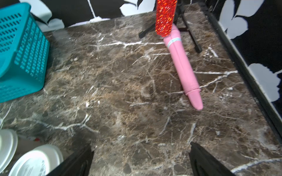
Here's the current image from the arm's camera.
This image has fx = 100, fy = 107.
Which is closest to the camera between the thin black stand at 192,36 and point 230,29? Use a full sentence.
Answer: Out of the thin black stand at 192,36 and point 230,29, closest to the camera is the thin black stand at 192,36.
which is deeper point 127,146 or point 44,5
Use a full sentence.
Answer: Of point 127,146 and point 44,5, the one sitting further away is point 44,5.
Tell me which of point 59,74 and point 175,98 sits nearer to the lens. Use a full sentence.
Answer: Of point 59,74 and point 175,98, the camera is closer to point 175,98.
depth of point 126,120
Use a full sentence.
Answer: Measured from the camera, point 126,120 is 232 mm away.
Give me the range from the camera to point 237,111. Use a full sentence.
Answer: The range from the camera to point 237,111 is 215 mm.
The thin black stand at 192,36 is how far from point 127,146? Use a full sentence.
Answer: A straight line from point 127,146 to the thin black stand at 192,36 would be 307 mm long.
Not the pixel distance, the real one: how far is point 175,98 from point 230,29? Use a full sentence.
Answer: A string stretched from point 175,98 to point 230,29 would measure 335 mm.
